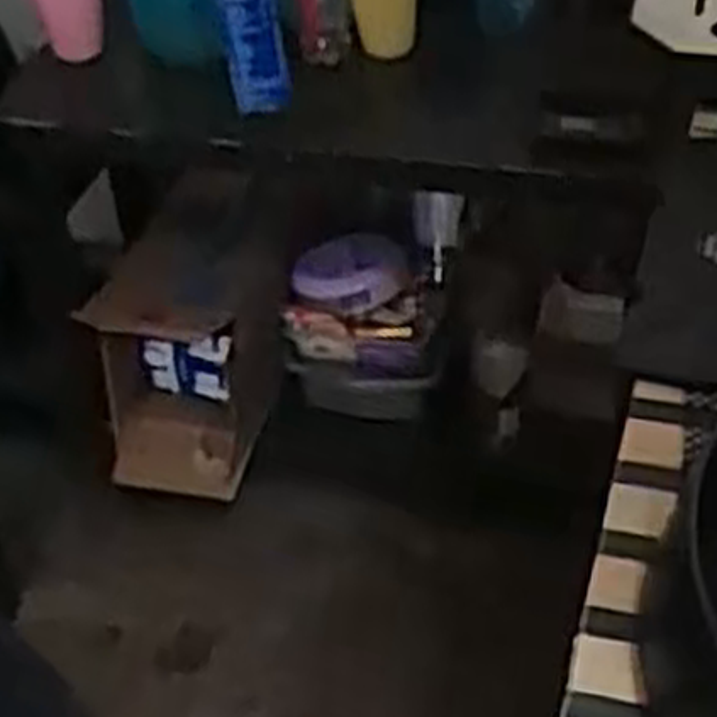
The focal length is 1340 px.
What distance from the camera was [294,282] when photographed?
1635 millimetres

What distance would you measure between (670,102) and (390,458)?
61.6 cm

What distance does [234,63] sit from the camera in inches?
52.58

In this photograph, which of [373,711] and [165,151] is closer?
[165,151]

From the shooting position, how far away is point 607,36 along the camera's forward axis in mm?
1287

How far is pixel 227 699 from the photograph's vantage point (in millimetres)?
1665

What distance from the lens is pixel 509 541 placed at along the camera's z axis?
1.634 meters

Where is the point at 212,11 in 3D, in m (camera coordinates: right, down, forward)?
(-0.141, -0.338, 1.313)

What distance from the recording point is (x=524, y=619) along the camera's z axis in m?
1.629

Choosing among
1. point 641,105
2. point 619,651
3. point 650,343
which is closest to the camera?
point 619,651

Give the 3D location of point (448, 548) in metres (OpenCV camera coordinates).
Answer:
(0.111, 0.235, 1.658)

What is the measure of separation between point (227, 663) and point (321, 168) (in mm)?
652

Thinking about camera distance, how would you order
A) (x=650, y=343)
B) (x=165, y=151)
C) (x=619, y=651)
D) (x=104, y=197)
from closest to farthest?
(x=619, y=651)
(x=650, y=343)
(x=165, y=151)
(x=104, y=197)

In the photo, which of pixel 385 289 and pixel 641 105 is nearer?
pixel 641 105

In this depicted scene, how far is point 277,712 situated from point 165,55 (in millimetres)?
794

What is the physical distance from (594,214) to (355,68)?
11.70 inches

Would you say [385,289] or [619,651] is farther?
[385,289]

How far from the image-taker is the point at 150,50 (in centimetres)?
138.6

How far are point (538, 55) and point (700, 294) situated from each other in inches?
29.28

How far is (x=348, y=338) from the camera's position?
1.613 m

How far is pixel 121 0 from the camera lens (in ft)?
4.587

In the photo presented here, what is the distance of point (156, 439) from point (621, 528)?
115.7 centimetres

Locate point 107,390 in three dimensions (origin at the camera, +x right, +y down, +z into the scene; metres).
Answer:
(-0.304, 0.039, 1.656)
